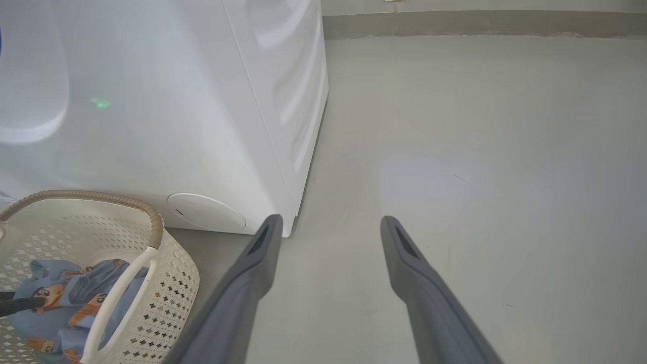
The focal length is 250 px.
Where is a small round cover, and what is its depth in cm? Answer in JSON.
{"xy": [206, 212], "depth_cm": 33.3}
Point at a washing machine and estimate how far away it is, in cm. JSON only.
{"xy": [151, 100], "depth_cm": 19.5}
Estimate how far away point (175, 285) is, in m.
0.292
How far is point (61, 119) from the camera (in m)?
0.230
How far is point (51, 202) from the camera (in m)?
0.333
